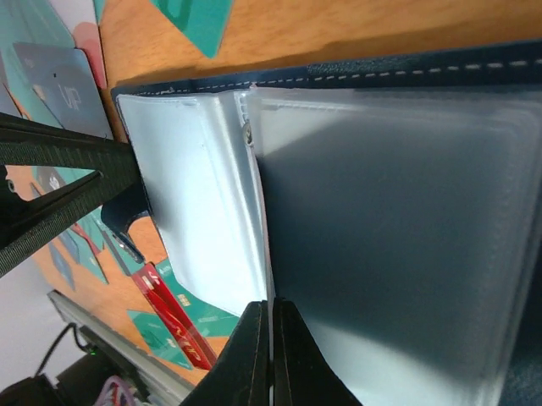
I need to know: is the spot at pixel <416, 45> over 26 millimeters from the camera?
Yep.
From the camera's point of view, is the spot at pixel <124, 305> or the spot at pixel <190, 244> farther away? Answer in a sentence.
My answer is the spot at pixel <124, 305>.
Who's farther from the camera here, the spot at pixel <474, 109> or the spot at pixel <96, 177>? Answer in a sentence.
The spot at pixel <96, 177> is further.
